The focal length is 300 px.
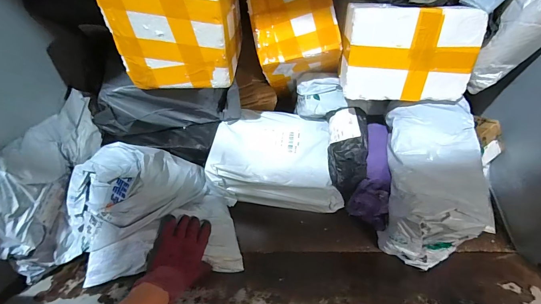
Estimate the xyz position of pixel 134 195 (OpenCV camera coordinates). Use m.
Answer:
(-0.237, 0.076, 0.537)

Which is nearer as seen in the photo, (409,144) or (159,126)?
(409,144)

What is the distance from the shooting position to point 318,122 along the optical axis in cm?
73.1

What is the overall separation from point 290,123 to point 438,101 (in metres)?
0.317

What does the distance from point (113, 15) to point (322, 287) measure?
58.2 centimetres

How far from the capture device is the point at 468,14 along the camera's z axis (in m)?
0.502

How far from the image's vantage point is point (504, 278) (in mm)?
564

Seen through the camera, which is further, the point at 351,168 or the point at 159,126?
the point at 159,126

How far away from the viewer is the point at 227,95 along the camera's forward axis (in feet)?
2.224

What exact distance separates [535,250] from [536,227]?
47 mm

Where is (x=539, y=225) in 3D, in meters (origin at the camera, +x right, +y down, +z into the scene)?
(0.535, 0.146, 0.596)

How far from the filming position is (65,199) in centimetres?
56.9

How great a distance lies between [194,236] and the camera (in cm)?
57.0

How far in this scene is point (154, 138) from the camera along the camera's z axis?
70.8 cm

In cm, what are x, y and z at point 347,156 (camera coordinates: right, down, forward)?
(16.2, 0.9, 63.9)

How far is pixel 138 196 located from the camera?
53.8 cm

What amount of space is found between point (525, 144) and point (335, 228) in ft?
1.430

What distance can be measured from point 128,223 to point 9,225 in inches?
6.80

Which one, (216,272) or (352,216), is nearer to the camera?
(216,272)

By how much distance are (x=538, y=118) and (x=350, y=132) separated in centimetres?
36.9

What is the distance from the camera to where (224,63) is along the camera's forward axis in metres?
0.559
